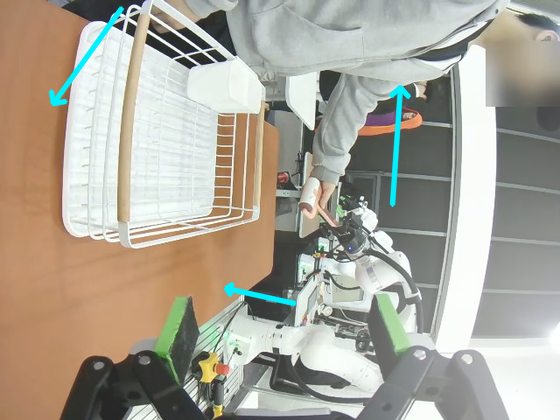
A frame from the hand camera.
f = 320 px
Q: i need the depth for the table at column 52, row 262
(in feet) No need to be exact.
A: 1 foot
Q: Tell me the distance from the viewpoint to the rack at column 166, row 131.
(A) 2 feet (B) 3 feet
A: (A) 2 feet
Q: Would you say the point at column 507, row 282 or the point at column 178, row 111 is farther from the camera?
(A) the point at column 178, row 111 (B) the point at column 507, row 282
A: (B) the point at column 507, row 282
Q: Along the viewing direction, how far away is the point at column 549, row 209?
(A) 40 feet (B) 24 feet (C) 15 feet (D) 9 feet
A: (D) 9 feet
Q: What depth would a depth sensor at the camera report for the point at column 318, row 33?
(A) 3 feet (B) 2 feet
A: (B) 2 feet
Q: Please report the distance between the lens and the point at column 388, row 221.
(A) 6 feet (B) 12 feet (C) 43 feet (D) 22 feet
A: (B) 12 feet
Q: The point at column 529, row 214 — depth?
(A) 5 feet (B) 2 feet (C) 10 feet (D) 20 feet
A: (C) 10 feet
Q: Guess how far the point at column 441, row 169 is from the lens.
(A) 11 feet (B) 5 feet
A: (A) 11 feet
